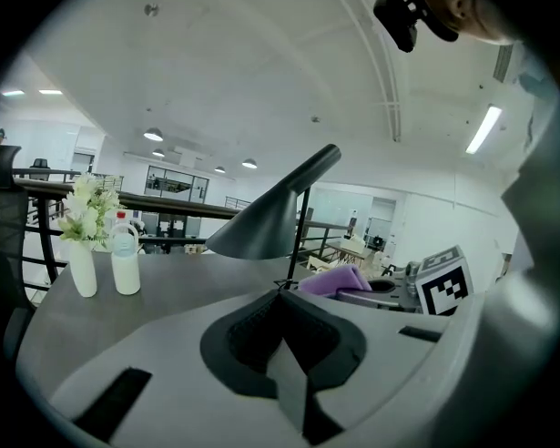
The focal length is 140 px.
Prompt: How far does the camera sit from the spot at pixel (x=291, y=243) in cm?
Response: It's about 22 centimeters away.

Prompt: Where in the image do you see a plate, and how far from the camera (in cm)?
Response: I can't answer that: there isn't a plate in the photo.

Prompt: Point to any shade, then give the depth in cm.
Response: (x=267, y=227), 20 centimeters

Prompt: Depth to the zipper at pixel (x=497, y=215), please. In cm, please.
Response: I can't find the zipper in this picture.

